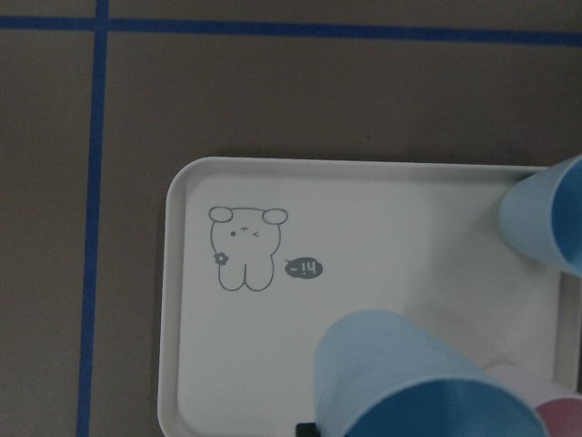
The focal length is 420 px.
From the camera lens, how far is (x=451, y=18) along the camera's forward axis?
31.8 centimetres

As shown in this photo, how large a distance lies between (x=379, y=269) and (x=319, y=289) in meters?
0.048

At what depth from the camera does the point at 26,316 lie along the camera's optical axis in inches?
12.92

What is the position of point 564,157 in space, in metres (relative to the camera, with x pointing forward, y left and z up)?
(0.317, -0.205, 0.047)

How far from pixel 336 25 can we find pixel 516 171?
172 millimetres

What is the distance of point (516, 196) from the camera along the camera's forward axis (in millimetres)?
287

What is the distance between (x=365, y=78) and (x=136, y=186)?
0.193 metres

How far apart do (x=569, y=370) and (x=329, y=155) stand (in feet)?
0.785

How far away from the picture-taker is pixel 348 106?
32.1 cm

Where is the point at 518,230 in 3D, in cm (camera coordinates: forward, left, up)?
(27.6, -14.9, -0.6)

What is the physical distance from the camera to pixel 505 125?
1.043 ft

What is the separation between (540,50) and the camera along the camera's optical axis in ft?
1.039

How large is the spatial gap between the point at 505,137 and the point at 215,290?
248mm

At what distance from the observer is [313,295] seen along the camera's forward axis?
32.2 cm

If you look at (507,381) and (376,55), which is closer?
(507,381)

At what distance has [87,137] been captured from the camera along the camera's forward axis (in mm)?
326

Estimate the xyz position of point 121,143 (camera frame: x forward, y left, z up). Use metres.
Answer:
(0.326, 0.131, 0.060)

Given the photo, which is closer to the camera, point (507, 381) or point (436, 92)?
point (507, 381)

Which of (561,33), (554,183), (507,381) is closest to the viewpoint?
(554,183)

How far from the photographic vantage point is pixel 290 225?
32.1cm

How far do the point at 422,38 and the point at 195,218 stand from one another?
219 mm

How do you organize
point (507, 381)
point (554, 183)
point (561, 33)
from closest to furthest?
1. point (554, 183)
2. point (507, 381)
3. point (561, 33)
